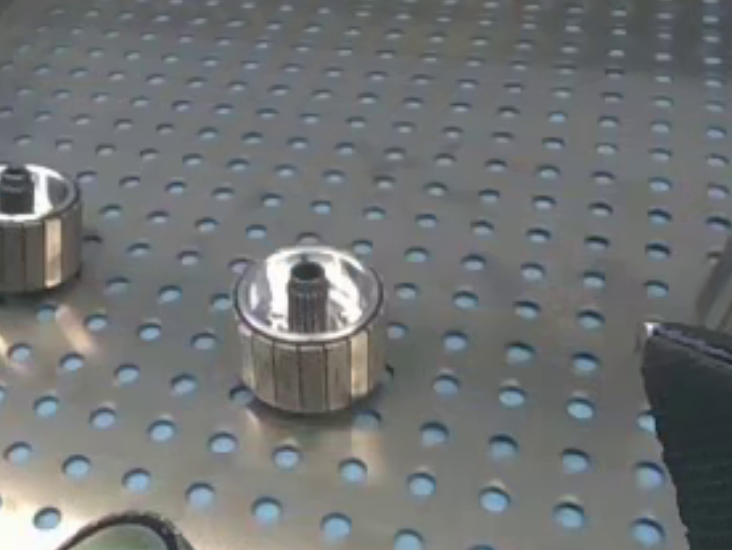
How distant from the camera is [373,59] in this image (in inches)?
15.89

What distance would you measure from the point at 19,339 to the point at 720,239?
0.667ft

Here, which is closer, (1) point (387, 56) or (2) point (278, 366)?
(2) point (278, 366)

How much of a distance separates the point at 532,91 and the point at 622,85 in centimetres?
3.1

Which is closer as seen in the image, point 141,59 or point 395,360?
point 395,360

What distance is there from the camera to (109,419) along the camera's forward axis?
0.266 metres

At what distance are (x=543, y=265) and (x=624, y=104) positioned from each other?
0.093 m

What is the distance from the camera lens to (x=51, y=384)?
272 millimetres

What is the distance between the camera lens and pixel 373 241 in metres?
0.321

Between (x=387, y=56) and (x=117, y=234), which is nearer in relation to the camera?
(x=117, y=234)

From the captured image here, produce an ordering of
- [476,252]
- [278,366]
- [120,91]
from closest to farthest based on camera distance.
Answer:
[278,366], [476,252], [120,91]

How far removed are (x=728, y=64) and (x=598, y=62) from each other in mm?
44

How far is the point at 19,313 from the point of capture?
293 mm

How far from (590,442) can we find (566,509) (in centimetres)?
2.0

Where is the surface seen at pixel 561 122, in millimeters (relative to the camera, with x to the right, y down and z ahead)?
(64, -51, 369)

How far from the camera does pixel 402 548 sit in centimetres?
24.0

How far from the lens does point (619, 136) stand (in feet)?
1.194

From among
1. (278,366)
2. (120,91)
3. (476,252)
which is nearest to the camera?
(278,366)

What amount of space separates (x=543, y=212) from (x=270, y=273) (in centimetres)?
10.1

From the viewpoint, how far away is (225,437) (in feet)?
0.863

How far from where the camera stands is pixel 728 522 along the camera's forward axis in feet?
0.315

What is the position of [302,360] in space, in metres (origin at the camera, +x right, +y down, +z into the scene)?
(-0.016, 0.020, 0.252)

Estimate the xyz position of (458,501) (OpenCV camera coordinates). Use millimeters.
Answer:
(20, 52, 250)
